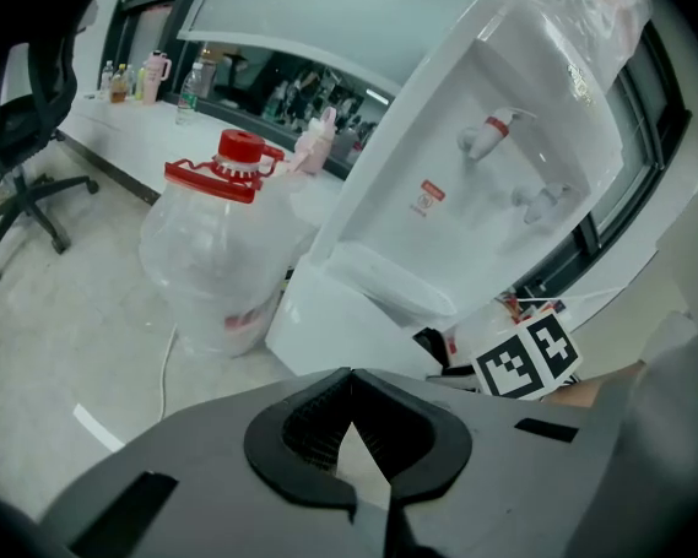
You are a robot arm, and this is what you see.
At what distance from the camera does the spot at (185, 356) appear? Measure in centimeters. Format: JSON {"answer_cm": 38.6}
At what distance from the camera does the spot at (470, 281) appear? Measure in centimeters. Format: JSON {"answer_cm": 28.0}
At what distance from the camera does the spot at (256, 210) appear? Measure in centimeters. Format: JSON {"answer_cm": 24.1}
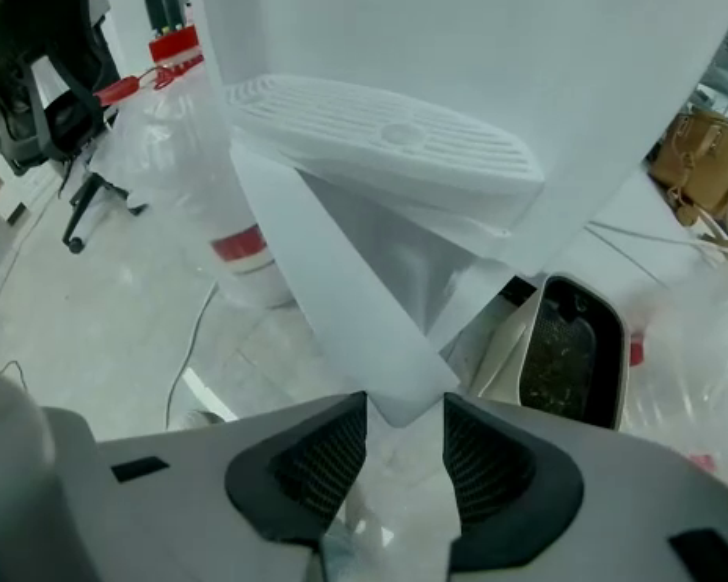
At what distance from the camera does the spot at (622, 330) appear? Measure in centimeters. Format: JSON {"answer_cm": 26.4}
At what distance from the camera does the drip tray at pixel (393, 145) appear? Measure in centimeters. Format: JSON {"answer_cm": 9.0}
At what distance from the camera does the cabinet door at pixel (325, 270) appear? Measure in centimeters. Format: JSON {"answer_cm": 13.1}
